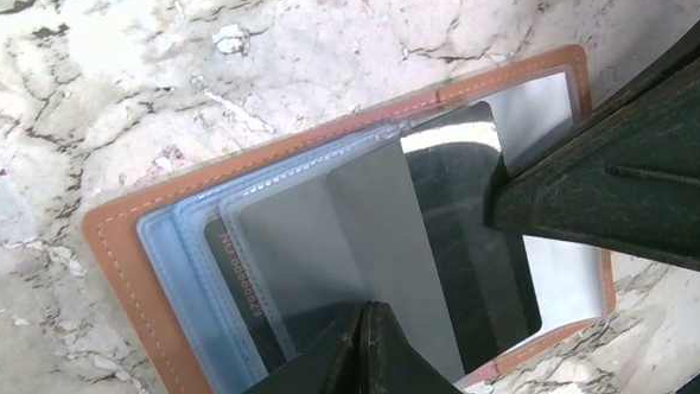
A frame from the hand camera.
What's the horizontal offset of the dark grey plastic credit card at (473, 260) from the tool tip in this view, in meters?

0.035 meters to the right.

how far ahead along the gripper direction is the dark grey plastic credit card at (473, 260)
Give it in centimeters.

2.3 centimeters.

